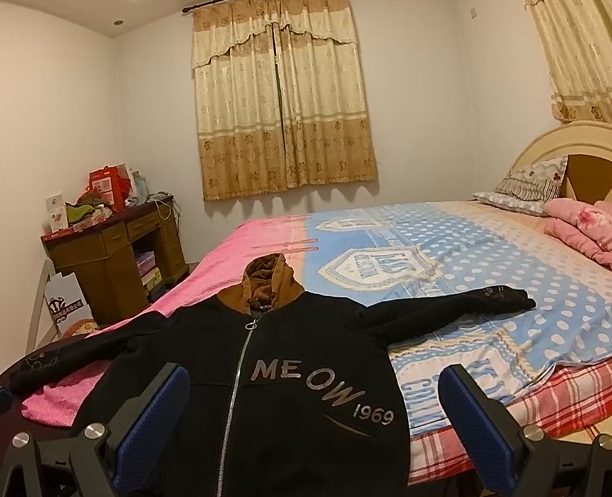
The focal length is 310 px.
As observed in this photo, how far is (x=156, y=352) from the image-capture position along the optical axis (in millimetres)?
471

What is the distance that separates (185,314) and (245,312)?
13.9 centimetres

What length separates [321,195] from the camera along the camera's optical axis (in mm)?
2471

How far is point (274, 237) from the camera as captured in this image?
51.13 inches

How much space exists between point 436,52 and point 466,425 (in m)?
2.850

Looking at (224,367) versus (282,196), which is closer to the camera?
(224,367)

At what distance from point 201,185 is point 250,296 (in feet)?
6.769

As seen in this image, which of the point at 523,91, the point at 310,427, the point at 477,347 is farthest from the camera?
the point at 523,91

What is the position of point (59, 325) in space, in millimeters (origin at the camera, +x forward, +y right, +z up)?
(1479, -1629, -454)

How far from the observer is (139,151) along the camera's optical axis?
7.855 feet

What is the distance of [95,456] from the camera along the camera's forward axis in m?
0.054

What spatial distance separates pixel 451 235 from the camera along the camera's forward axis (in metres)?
1.021

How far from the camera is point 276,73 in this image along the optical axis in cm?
217.5

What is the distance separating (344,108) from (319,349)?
217.6cm

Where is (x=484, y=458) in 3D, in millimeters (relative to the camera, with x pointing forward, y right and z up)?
(71, 60, -69)

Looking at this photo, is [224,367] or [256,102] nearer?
[224,367]

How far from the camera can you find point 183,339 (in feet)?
1.751

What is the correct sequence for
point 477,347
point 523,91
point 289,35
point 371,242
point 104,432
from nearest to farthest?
point 104,432, point 477,347, point 371,242, point 523,91, point 289,35

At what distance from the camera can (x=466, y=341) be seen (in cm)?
44.2

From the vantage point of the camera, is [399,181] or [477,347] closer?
[477,347]

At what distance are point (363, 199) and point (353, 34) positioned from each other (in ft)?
4.711

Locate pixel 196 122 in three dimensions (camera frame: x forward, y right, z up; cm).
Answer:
(233.0, -92.1, 108.5)

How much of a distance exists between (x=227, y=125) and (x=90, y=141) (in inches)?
46.80
